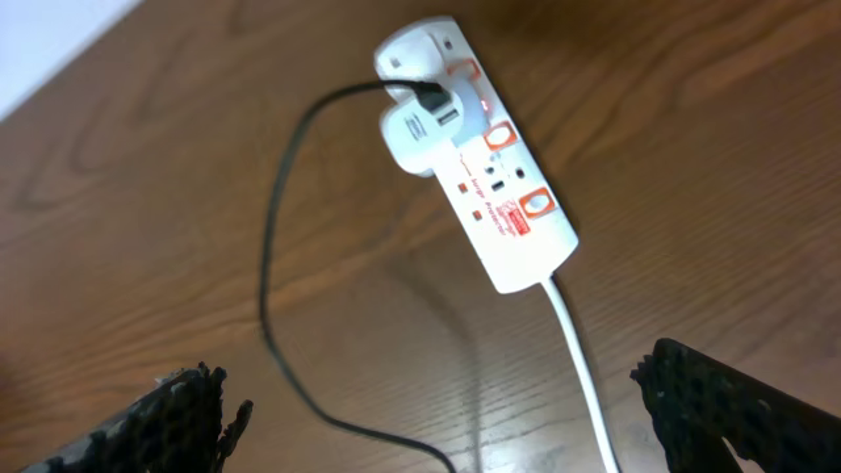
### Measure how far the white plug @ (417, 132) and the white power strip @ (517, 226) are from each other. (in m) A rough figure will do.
0.09 meters.

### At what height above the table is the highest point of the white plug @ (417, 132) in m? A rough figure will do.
0.06 meters.

